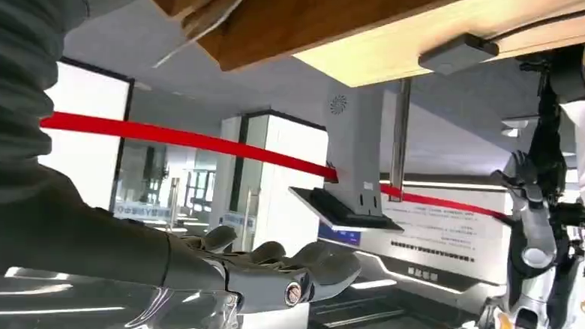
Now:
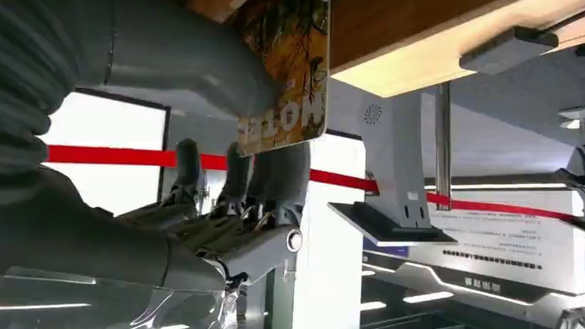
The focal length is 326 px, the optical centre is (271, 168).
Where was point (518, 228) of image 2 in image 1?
[458, 223]
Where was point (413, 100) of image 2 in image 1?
[376, 96]
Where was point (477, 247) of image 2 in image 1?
[421, 240]
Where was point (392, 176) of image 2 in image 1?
[351, 166]
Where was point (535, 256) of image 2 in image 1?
[470, 250]
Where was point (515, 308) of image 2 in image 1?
[448, 296]
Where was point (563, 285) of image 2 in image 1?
[489, 277]
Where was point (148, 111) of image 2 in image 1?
[112, 82]
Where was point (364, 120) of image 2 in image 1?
[329, 110]
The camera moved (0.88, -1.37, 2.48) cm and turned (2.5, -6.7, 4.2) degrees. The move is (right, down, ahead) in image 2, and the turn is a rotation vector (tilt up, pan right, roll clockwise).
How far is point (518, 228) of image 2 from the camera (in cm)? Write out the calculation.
Same point in image 1: (458, 223)
Lens distortion: small
With the camera's turn undone = (458, 223) rotated by (-2.5, 6.7, -4.2) degrees = (519, 226)
Disparity in y = 226 - 228 = -2 px, too small to triangulate
Depth by eye: about 602.0 cm
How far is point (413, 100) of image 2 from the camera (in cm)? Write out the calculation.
Same point in image 1: (376, 96)
Lens distortion: small
With the camera's turn undone = (376, 96) rotated by (-2.5, 6.7, -4.2) degrees = (413, 99)
Disparity in y = 99 - 100 = -1 px, too small to triangulate
Depth by eye: about 137.7 cm
